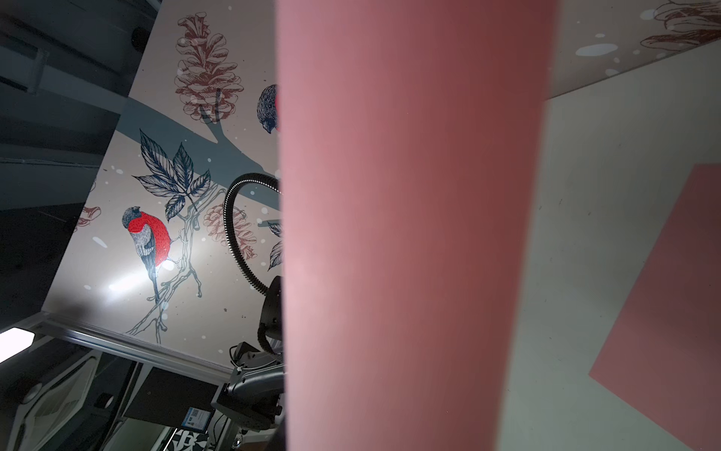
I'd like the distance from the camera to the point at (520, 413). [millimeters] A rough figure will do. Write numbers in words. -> four hundred five millimetres
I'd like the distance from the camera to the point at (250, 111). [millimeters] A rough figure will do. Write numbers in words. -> six hundred seventy-six millimetres
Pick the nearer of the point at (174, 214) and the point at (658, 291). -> the point at (658, 291)
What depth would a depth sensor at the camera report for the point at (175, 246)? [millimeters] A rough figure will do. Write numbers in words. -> six hundred ninety-two millimetres
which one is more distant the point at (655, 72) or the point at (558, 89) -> the point at (558, 89)
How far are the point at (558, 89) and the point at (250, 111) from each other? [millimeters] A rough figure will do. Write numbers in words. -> seven hundred eighty-five millimetres
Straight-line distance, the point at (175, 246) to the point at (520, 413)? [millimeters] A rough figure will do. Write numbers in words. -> eight hundred forty-eight millimetres
